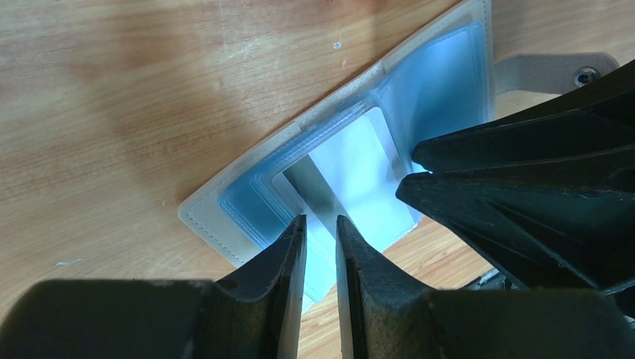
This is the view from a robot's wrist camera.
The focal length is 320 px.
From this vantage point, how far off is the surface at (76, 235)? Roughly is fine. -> 11 centimetres
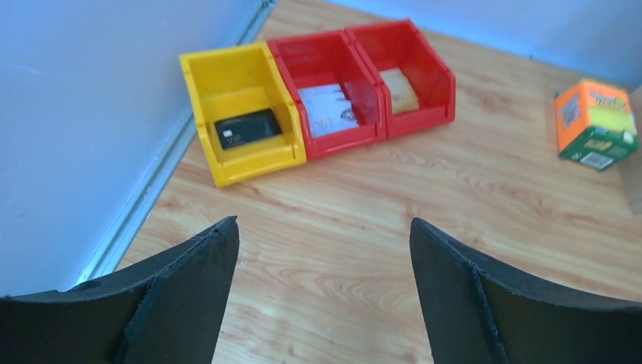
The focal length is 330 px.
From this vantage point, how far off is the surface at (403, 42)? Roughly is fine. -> 55 centimetres
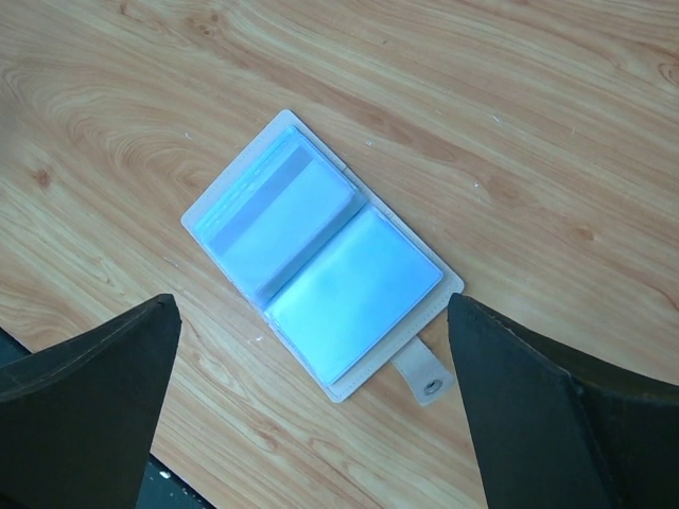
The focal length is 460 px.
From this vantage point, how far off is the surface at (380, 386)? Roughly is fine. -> 27 centimetres
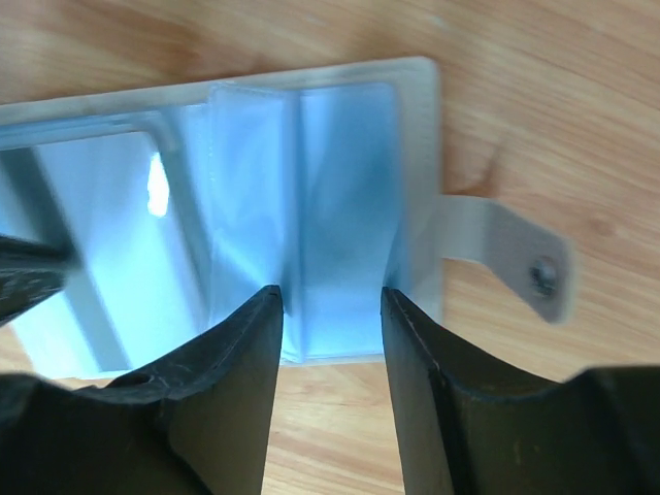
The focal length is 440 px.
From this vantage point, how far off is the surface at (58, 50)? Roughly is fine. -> 13 centimetres
